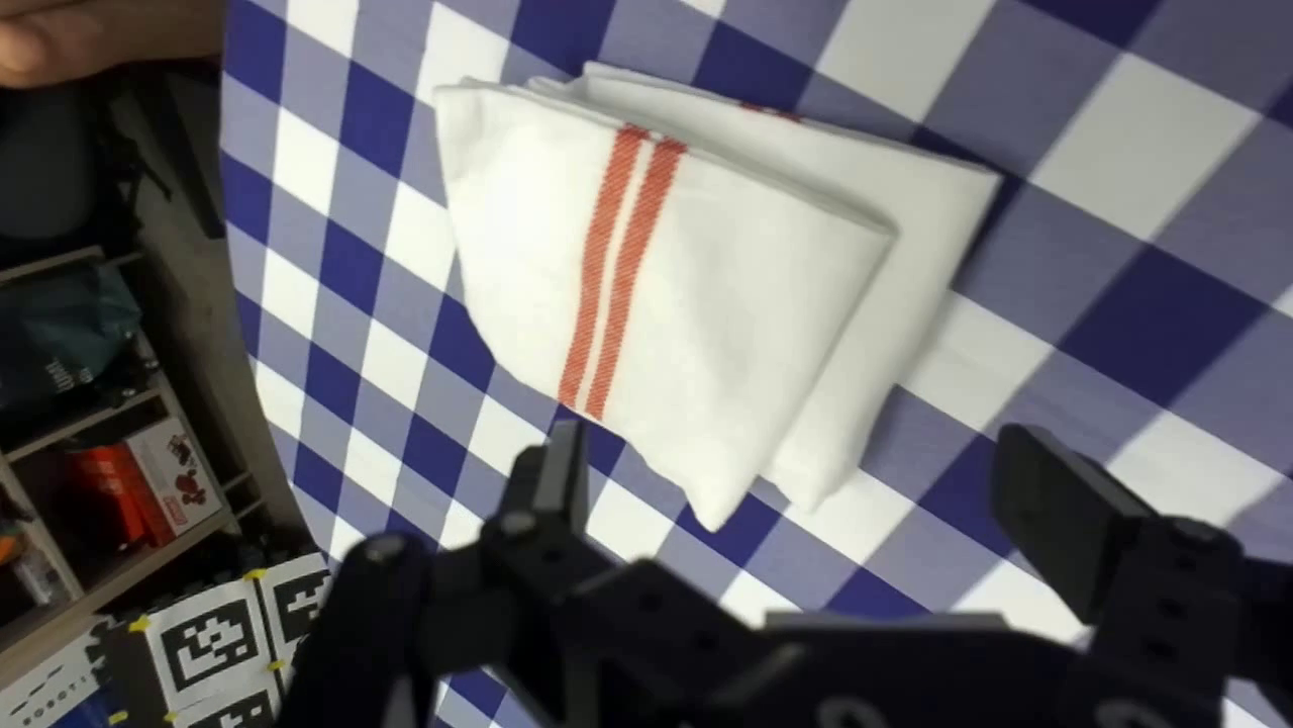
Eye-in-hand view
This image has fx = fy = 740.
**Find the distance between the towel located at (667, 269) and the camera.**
11 inches.

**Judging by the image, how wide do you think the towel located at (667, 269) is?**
7 inches.

